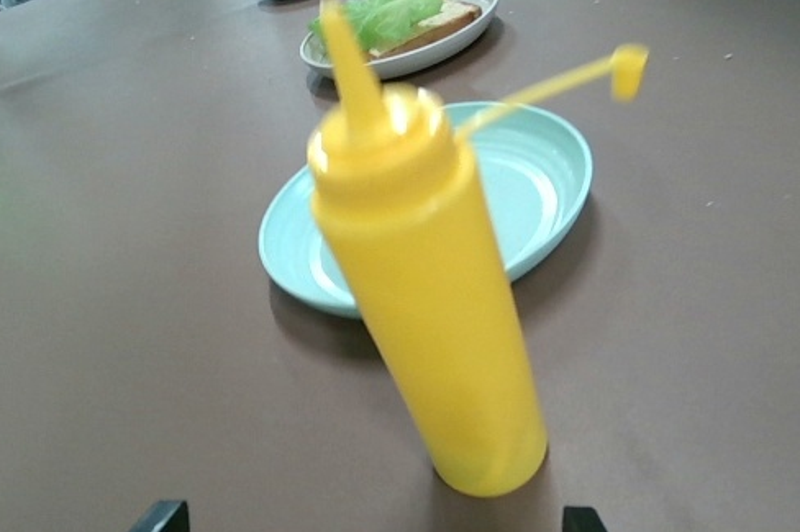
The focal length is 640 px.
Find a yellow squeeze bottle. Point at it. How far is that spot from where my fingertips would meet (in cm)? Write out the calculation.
Where the fingertips would meet: at (382, 519), depth ≈ 16.4 cm
Yellow squeeze bottle: at (399, 211), depth ≈ 15.5 cm
Ahead = object depth - fingertip depth = 15.5 - 16.4 = -0.9 cm
Right of the fingertips ≈ 0.5 cm
Down from the fingertips ≈ -7.9 cm
Distance = √(ahead² + right² + down²) = √((-0.9)² + 0.5² + (-7.9)²) = 8.0 cm
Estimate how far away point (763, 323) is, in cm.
27.1
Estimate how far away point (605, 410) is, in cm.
26.1
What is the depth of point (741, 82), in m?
0.42
